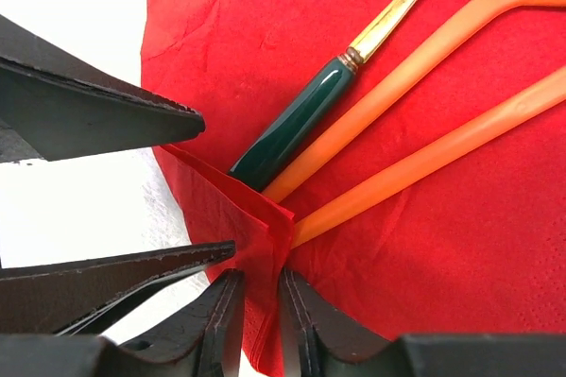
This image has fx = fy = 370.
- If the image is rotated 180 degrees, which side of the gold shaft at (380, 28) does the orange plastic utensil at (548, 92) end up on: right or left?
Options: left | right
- left
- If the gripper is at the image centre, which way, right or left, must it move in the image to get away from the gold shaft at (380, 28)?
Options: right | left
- left
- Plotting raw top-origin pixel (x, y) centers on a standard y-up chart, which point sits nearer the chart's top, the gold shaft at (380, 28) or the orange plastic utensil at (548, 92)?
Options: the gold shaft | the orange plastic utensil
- the orange plastic utensil
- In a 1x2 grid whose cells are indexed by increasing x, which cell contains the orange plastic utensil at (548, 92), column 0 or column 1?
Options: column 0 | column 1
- column 1
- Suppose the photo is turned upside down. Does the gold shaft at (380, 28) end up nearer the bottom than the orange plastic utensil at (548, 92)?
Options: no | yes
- yes
